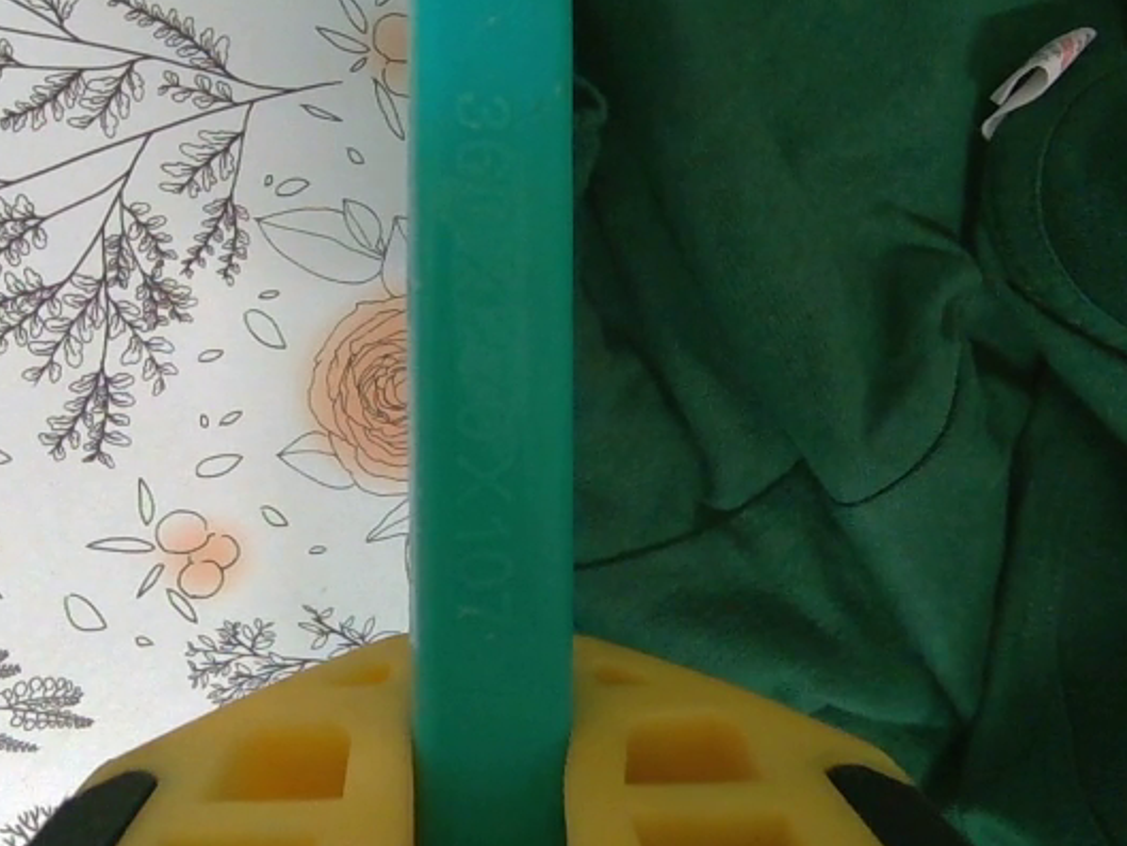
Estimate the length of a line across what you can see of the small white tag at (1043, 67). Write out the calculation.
Real size ≈ 2.7 cm
Edge pixels: (980, 131), (1084, 27)
Apparent size = √((1084 − 980)² + (131 − 27)²) = 147 px
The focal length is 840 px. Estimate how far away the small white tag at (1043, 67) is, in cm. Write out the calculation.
Distance from the camera = focal length × real size / apparent size = 840 × 2.7 / 147 = 15.4 cm
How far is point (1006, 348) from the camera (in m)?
0.16
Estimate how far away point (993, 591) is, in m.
0.15
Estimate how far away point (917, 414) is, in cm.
14.1
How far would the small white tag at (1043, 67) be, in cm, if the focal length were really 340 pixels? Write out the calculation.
Distance from the camera = focal length × real size / apparent size = 340 × 2.7 / 147 = 6.2 cm
